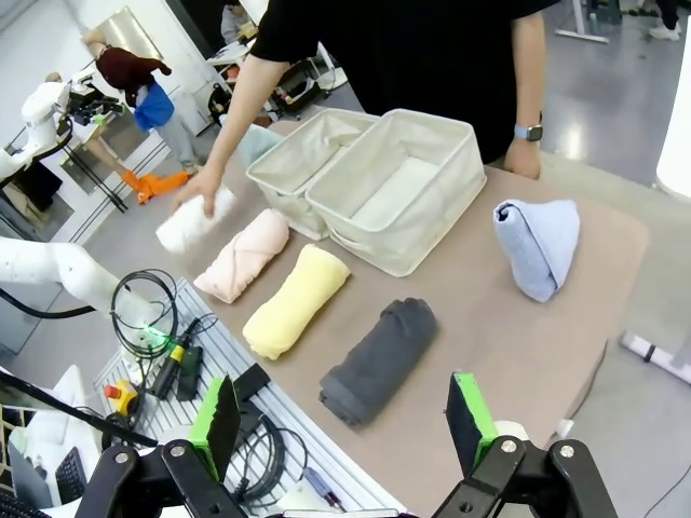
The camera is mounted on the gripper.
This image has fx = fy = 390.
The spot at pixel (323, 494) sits 632 millimeters from the camera.
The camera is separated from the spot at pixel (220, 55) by 3112 millimeters.
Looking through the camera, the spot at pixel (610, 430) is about 1056 millimeters away.
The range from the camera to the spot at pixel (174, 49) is 3575 millimeters.
